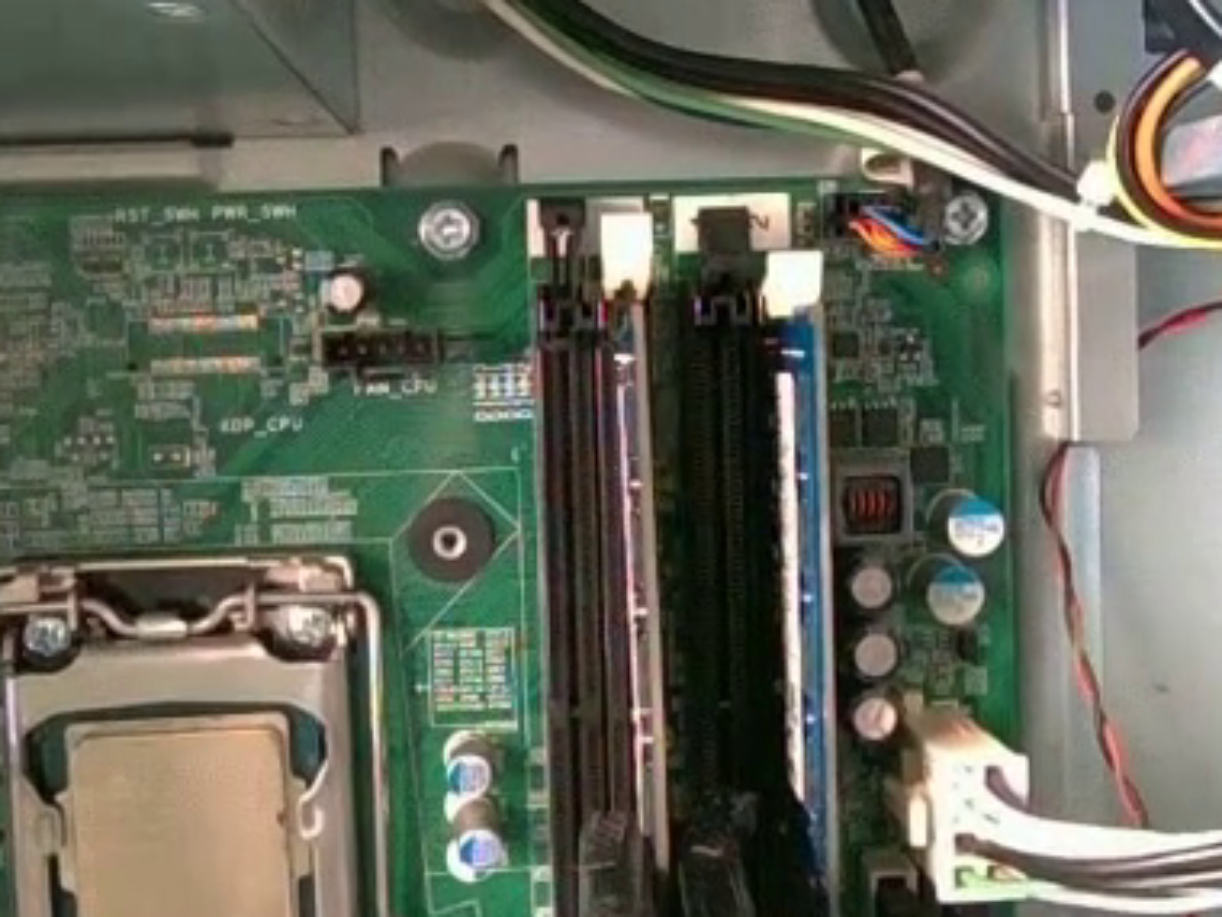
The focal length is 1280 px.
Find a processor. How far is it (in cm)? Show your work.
Pixel: (175, 834)
Edges: (67, 842), (292, 830)
Span in pixels = sqrt((292 - 67)^2 + (842 - 830)^2) = 225 px
Physical span ≈ 3.1 cm
Distance = focal length * physical span / span in pixels = 1280 * 3.1 / 225 = 17.6 cm
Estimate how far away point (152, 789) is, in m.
0.173
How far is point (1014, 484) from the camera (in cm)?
19.0
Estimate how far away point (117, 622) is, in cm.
17.4
